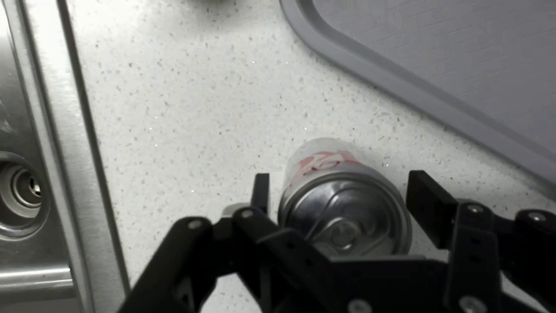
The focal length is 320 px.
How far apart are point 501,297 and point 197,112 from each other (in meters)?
0.202

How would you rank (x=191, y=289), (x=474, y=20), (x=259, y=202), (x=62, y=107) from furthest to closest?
(x=62, y=107), (x=474, y=20), (x=259, y=202), (x=191, y=289)

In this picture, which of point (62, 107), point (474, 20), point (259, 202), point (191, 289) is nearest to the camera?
point (191, 289)

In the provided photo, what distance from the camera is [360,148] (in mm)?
225

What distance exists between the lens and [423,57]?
212mm

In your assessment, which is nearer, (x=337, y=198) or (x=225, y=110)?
(x=337, y=198)

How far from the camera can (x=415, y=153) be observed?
8.79 inches

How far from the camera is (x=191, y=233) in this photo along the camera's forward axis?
10.8 centimetres

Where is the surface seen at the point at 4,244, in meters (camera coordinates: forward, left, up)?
(0.403, 0.347, -0.110)

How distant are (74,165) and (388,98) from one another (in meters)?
0.234

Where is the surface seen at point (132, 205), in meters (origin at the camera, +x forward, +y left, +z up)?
(0.245, 0.113, -0.037)

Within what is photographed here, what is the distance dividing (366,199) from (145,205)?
17.4 centimetres

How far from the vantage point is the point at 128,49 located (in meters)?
0.226

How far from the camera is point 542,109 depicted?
0.694ft

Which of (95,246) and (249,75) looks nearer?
(249,75)

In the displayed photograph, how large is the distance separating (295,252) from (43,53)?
9.46 inches

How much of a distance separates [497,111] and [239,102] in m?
0.175

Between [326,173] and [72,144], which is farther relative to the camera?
[72,144]

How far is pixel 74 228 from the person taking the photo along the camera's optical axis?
0.819 feet

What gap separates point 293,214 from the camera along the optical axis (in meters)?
0.148

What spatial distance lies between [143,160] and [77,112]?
5.8 cm

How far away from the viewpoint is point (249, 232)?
110mm

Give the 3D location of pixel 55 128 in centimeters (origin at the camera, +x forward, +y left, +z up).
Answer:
(23.5, 16.5, 2.1)
